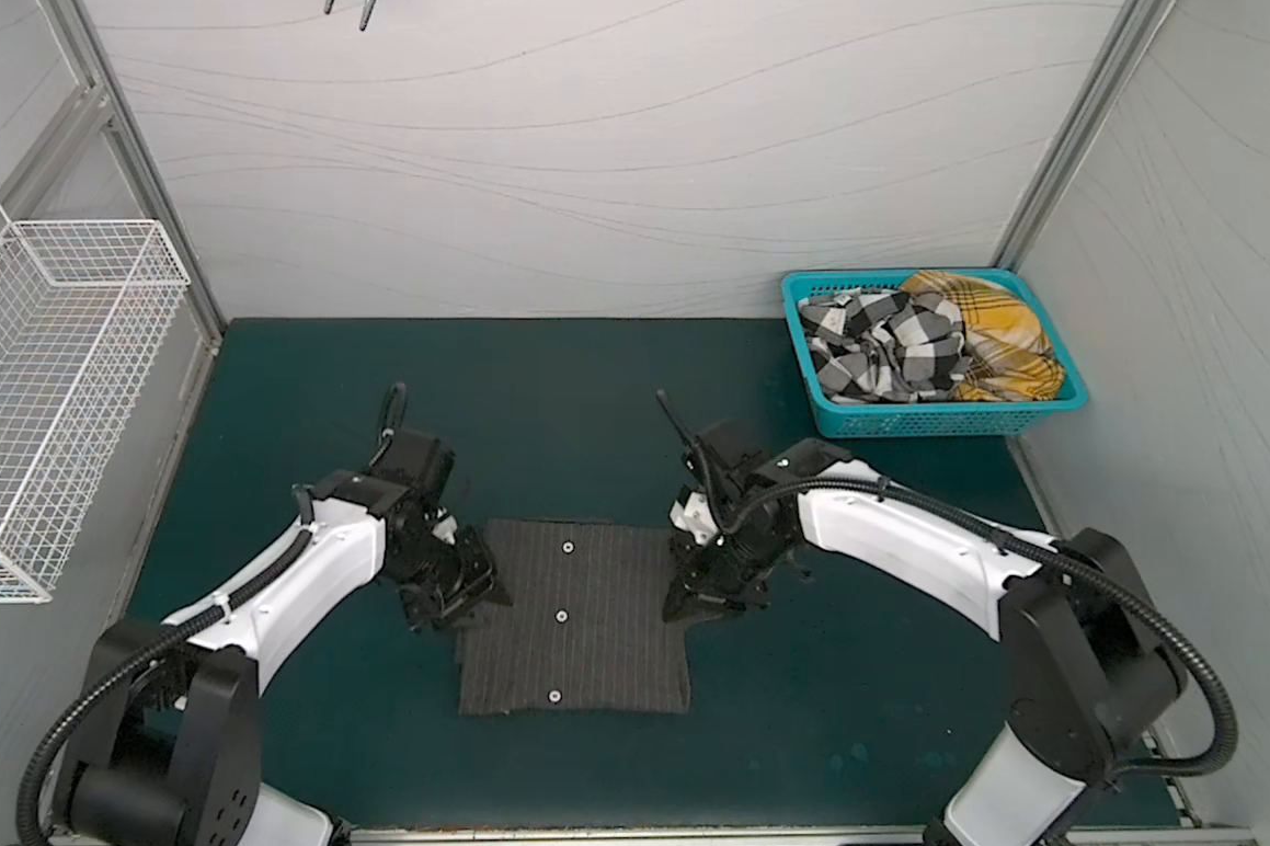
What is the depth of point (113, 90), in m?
0.959
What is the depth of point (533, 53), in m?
0.944
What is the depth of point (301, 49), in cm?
93.1
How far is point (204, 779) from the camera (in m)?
0.430
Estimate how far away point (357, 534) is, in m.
0.596
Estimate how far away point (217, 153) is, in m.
1.056
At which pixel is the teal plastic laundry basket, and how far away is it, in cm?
(985, 420), 105.9 cm
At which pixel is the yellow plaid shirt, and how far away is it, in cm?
(1010, 358), 105.5 cm
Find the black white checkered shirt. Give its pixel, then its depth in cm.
(868, 343), 112.0 cm
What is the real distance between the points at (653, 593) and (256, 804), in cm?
53.2
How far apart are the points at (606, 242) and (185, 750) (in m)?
0.899
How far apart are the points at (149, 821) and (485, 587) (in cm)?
37.7
